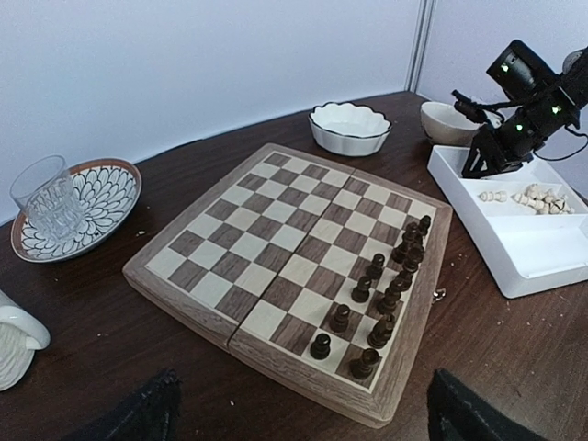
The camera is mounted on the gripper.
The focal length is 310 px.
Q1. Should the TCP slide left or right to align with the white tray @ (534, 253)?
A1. right

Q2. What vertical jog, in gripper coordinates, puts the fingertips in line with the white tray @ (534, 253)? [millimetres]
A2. down by 87 millimetres

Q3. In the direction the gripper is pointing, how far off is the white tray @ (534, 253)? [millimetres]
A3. approximately 246 millimetres

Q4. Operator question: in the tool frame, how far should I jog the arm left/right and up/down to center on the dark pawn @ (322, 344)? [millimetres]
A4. right by 12 millimetres, down by 80 millimetres

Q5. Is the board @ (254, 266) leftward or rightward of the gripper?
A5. left

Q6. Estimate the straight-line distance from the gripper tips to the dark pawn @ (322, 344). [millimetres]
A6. approximately 129 millimetres

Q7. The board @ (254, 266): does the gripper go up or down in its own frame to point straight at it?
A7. down

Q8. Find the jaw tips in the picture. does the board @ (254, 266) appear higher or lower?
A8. higher

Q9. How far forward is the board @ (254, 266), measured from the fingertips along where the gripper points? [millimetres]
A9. approximately 189 millimetres

